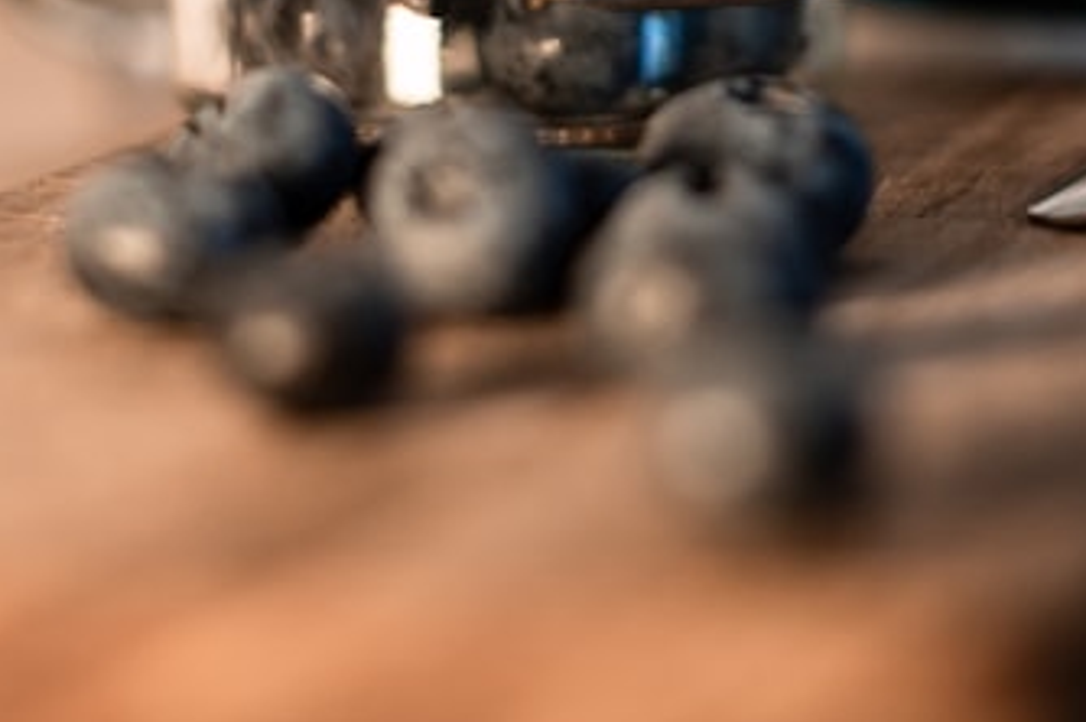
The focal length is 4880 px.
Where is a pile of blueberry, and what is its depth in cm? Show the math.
Position in the image: (515, 242)
Endpoints: (73, 196), (821, 300)
Size in pixels = √((821 - 73)² + (300 - 196)²) = 755 px
Real size ≈ 5.8 cm
Distance from the camera = focal length · real size / size in pixels = 4880 · 5.8 / 755 = 37.5 cm
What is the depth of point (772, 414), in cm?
32.2
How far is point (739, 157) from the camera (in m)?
0.39
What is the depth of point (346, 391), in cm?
35.0
